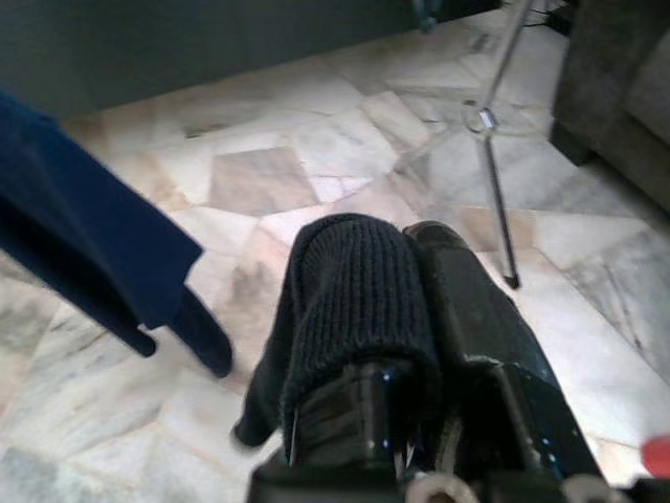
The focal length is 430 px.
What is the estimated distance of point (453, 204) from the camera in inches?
40.64

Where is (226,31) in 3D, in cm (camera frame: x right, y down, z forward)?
(-24.3, -48.5, 94.5)

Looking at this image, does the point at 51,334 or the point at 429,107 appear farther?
the point at 429,107

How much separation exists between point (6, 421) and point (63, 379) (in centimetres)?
10.8

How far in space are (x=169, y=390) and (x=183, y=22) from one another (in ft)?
2.497

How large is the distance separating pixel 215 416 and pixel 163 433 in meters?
0.094

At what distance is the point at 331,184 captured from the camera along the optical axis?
3.579 feet

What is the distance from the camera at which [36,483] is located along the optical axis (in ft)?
2.379

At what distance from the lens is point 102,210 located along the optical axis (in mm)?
311

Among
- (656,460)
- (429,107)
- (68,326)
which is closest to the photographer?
(656,460)

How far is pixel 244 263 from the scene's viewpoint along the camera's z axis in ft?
3.143

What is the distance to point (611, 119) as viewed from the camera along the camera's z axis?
3.056ft

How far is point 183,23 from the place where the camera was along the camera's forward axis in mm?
899

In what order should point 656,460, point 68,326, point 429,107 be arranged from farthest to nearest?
1. point 429,107
2. point 68,326
3. point 656,460

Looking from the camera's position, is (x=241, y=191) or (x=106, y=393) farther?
(x=241, y=191)

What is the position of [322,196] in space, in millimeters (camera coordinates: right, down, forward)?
(-29, -129, 1068)

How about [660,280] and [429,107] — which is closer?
[660,280]

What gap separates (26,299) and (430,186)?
980 mm

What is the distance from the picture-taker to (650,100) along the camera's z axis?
831 millimetres

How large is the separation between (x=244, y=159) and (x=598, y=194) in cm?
91.7

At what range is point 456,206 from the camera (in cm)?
103.0

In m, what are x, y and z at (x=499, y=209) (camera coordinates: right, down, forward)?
(0.323, -0.075, 0.821)

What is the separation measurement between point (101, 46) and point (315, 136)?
553 millimetres
